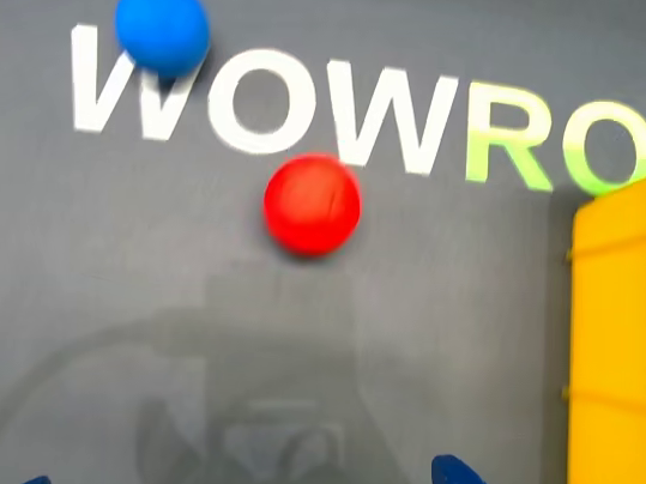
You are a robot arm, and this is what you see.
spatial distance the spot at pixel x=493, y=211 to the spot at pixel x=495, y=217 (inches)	0.1
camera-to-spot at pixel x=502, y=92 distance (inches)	7.6
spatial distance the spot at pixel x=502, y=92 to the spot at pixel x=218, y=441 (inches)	7.5
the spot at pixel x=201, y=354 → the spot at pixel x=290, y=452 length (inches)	2.0
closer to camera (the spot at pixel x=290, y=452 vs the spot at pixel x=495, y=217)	spot at pixel x=290, y=452
